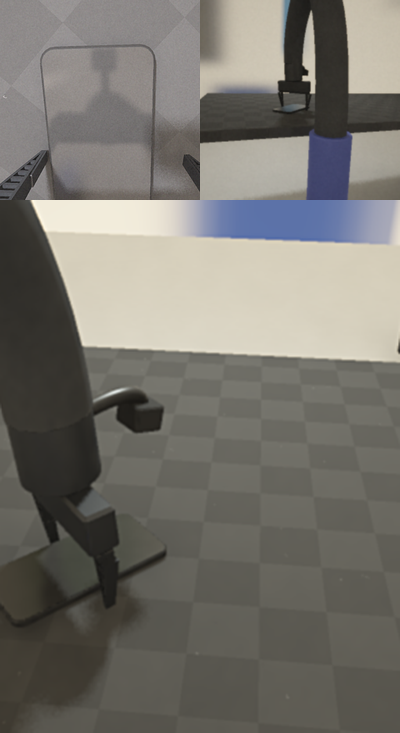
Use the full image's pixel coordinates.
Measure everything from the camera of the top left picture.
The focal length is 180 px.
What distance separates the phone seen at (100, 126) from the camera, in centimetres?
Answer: 12.5
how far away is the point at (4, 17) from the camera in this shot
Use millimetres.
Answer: 119
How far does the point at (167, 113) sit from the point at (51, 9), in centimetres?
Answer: 11.0
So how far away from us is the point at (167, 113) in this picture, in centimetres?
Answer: 13.1
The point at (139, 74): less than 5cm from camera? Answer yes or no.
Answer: No
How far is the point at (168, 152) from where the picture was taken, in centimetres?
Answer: 13.8
